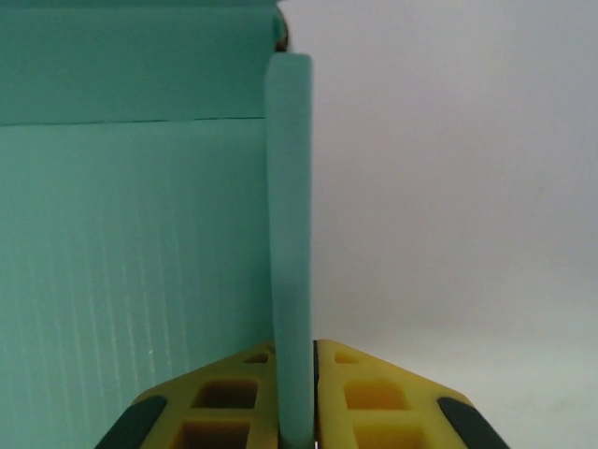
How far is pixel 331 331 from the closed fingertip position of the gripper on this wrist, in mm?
32

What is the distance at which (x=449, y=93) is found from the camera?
0.125m

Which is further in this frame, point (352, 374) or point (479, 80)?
point (479, 80)

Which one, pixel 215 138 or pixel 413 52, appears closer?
pixel 215 138

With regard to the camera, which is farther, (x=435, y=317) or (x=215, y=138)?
(x=435, y=317)

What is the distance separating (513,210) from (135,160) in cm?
12.4

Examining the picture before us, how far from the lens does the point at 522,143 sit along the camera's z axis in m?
0.126

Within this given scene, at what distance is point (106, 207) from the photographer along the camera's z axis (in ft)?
0.347

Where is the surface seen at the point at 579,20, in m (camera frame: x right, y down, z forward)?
(0.097, -0.071, 0.126)

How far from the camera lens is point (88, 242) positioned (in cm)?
10.6

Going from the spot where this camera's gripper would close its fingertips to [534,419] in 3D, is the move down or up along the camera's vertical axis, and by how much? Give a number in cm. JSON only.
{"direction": "down", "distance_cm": 3.2}

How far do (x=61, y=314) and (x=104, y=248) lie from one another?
23 millimetres

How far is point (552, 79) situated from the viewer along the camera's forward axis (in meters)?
0.126

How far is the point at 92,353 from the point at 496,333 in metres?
0.131

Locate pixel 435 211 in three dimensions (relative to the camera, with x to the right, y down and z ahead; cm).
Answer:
(4.6, -0.4, 12.5)

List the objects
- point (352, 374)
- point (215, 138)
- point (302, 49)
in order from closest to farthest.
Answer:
point (352, 374) < point (215, 138) < point (302, 49)

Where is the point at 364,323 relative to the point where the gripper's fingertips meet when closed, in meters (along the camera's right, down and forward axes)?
(0.021, -0.002, 0.031)

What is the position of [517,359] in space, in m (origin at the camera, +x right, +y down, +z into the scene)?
(0.075, 0.047, 0.126)

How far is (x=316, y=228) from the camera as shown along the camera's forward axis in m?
0.124

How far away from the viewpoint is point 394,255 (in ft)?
0.410

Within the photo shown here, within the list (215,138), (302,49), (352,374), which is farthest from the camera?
(302,49)

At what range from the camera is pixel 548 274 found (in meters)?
0.126

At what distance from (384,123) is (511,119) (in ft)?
0.147

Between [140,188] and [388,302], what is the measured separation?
0.087 m

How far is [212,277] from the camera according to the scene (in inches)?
4.14

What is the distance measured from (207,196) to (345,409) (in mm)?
67

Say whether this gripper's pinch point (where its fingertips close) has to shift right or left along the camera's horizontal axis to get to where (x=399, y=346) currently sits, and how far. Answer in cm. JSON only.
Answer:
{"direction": "right", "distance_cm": 3.3}
